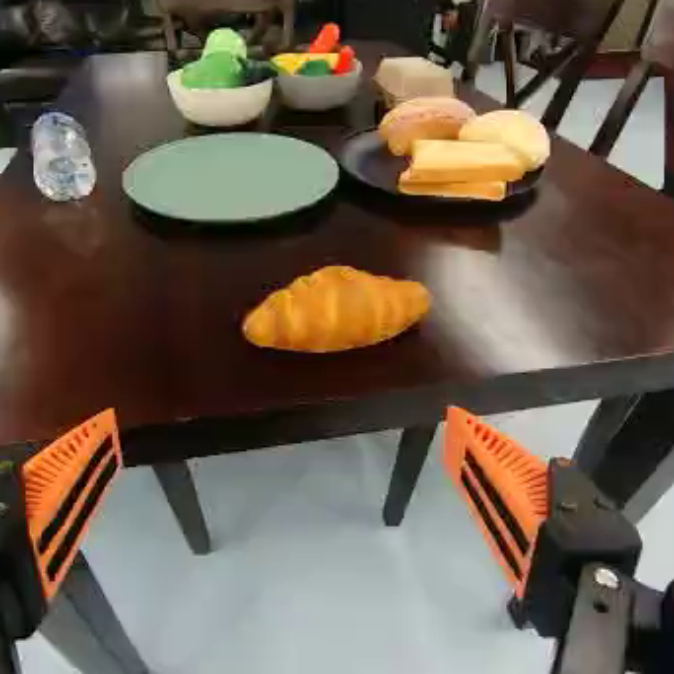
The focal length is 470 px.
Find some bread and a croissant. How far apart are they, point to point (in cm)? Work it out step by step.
Bread: pixel (426, 119), depth ≈ 61.4 cm
Croissant: pixel (337, 308), depth ≈ 32.9 cm
Offset across the image ≈ 29.3 cm
Depth offset = 61.4 - 32.9 = 28.5 cm
Straight-line distance = √(offset across the image² + depth offset²) = √(29.3² + 28.5²) = 40.9 cm
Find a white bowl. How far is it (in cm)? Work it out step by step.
Location: (203, 105)
Edge pixels: (172, 97), (266, 105)
Size in pixels = √((266 - 172)² + (105 - 97)²) = 94 px
True size ≈ 14.3 cm
Depth = focal length · true size / size in pixels = 470 · 14.3 / 94 = 71.5 cm
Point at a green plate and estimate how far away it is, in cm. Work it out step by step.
Location: (215, 178)
Edge pixels: (123, 177), (337, 177)
Size in pixels = 337 - 123 = 214 px
True size ≈ 25.2 cm
Depth = focal length · true size / size in pixels = 470 · 25.2 / 214 = 55.3 cm
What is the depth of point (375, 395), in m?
0.319
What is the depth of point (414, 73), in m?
0.747
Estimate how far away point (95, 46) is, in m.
2.640
